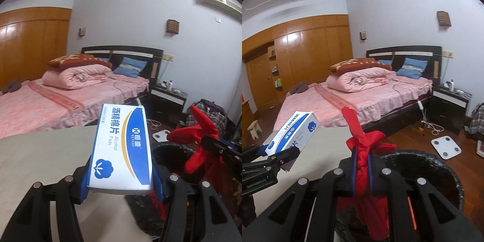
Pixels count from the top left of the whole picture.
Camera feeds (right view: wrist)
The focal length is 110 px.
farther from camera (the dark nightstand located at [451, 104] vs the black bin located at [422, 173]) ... dark nightstand
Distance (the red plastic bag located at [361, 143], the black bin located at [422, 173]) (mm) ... 315
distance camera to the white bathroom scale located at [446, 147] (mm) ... 915
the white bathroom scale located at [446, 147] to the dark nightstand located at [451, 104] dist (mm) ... 492
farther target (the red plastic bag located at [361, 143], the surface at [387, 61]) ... surface at [387, 61]
